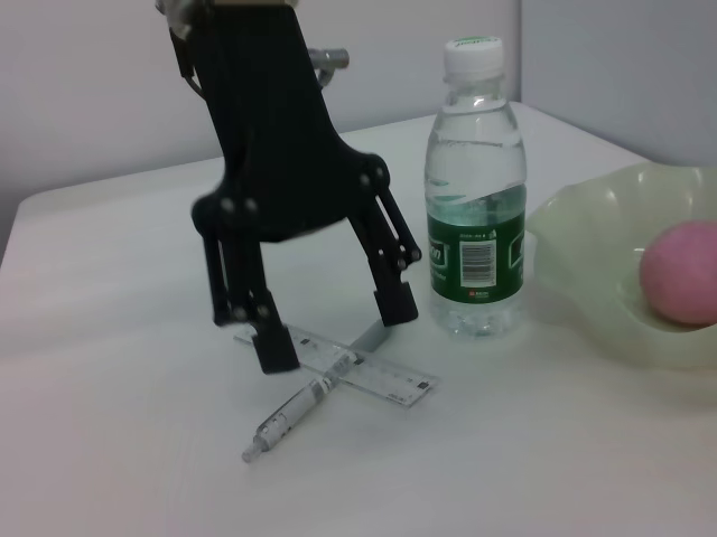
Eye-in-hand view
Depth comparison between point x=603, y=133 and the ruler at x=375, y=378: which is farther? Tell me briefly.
Looks like point x=603, y=133.
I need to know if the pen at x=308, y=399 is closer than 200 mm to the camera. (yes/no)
No
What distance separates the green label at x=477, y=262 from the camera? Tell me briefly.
Somewhere near 399 mm.
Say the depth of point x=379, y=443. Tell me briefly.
Roughly 358 mm.
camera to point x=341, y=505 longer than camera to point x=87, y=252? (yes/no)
No
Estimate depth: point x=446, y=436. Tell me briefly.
358 mm from the camera.
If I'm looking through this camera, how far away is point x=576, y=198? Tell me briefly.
476 mm or so.
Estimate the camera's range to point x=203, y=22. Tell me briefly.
The depth is 261 mm.
